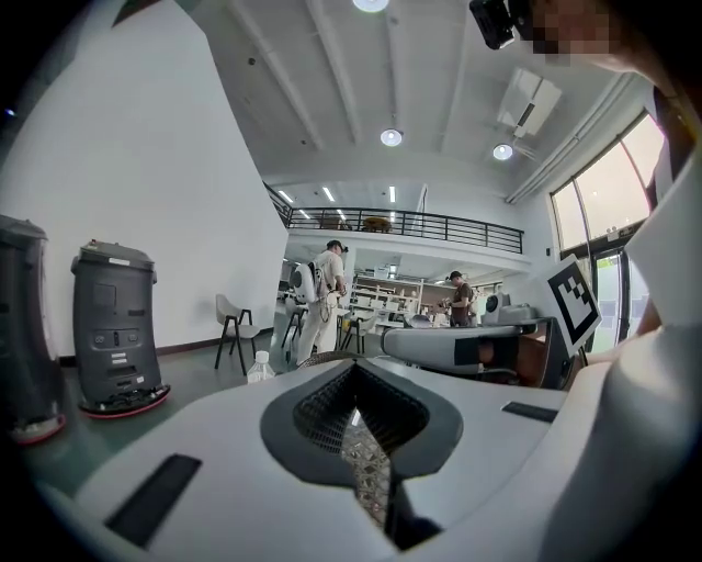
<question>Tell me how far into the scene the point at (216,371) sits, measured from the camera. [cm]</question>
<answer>129</answer>
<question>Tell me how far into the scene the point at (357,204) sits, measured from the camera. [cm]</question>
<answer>773</answer>
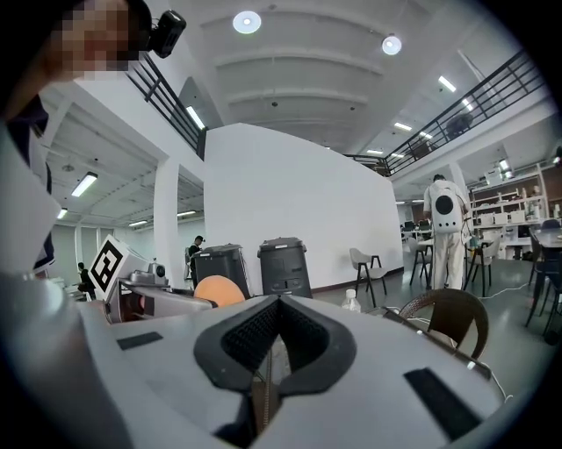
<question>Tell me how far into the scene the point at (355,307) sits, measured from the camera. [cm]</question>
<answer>38</answer>
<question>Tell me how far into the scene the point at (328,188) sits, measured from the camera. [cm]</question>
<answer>226</answer>
